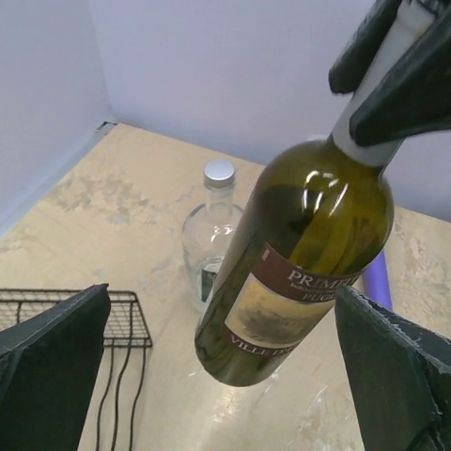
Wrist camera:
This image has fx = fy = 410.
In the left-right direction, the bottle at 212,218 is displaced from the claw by 3 cm to the left.
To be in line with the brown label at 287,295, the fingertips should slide 3 cm to the right.
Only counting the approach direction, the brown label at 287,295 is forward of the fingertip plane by 3 cm.
